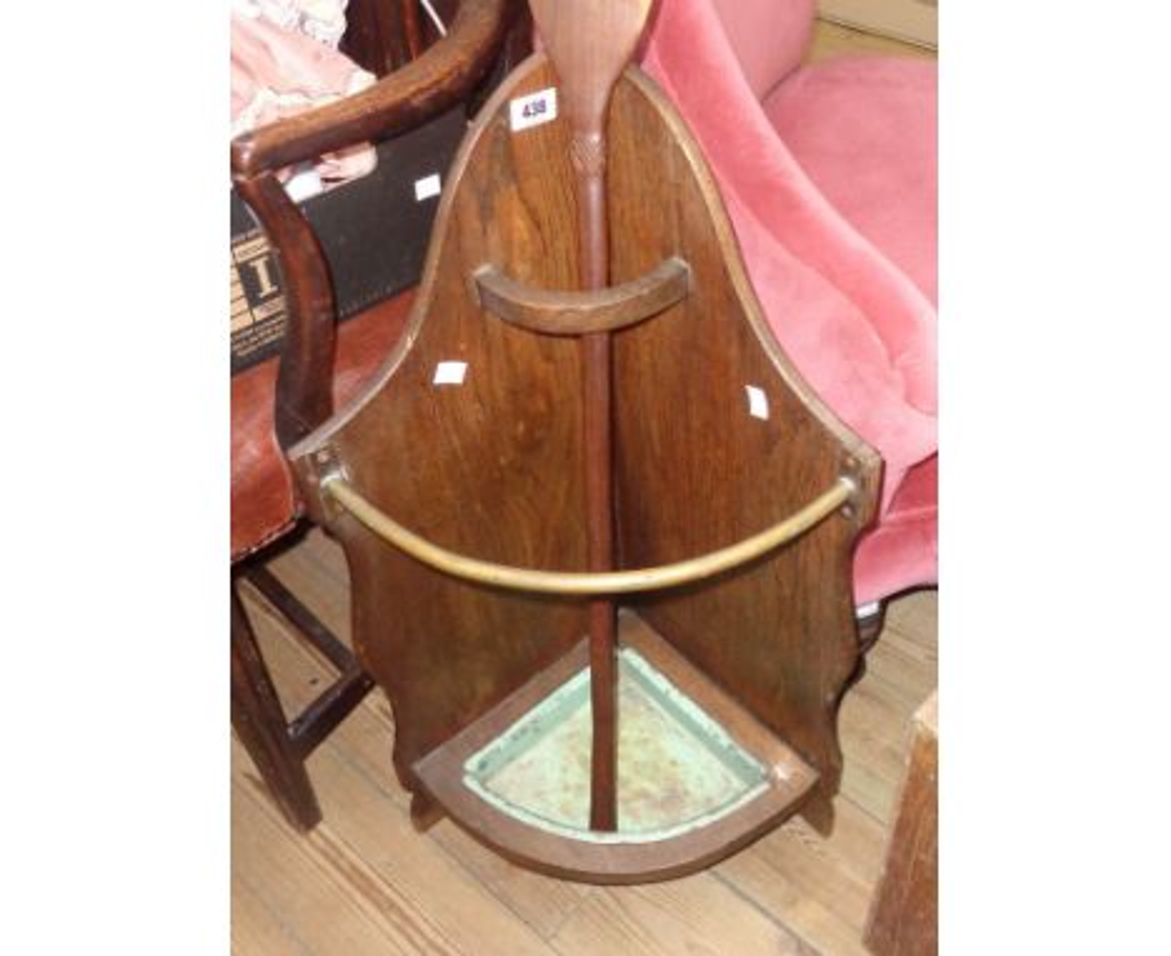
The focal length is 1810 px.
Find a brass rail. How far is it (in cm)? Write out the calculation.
Position in the image: (576, 576)
Endpoints: (321, 486), (846, 501)
Size in the image = sqrt((846 - 321)^2 + (501 - 486)^2) = 525 px
Physical size ≈ 48.1 cm
Distance from the camera = focal length * physical size / size in the image = 1810 * 48.1 / 525 = 165.8 cm
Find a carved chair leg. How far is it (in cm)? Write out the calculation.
Position in the image: (268, 727)
Endpoints: (233, 579), (304, 829)
Size in the image = sqrt((304 - 233)^2 + (829 - 579)^2) = 260 px
Physical size ≈ 29.6 cm
Distance from the camera = focal length * physical size / size in the image = 1810 * 29.6 / 260 = 206.1 cm
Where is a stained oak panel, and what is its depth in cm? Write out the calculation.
Position in the image: (724, 446)
Endpoints: (634, 71), (821, 822)
Size in the image = sqrt((821 - 634)^2 + (822 - 71)^2) = 774 px
Physical size ≈ 78.8 cm
Distance from the camera = focal length * physical size / size in the image = 1810 * 78.8 / 774 = 184.3 cm
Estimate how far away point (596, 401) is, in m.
1.709
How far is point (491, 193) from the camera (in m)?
1.661
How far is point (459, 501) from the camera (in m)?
1.879
